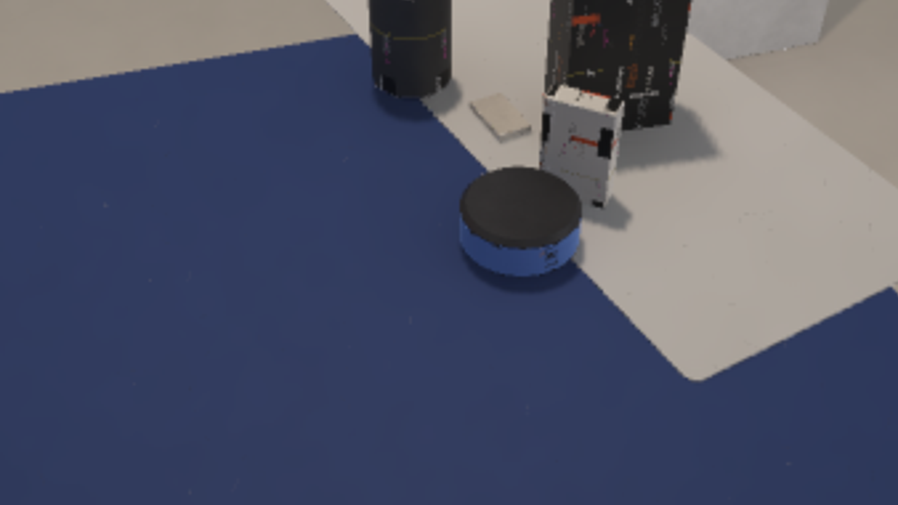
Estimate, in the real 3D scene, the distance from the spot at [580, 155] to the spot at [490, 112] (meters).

0.123 m

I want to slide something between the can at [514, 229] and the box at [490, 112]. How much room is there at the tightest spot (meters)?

0.069 m

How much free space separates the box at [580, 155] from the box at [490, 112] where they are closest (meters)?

0.052 m

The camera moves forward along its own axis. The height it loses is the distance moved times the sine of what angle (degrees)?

44 degrees

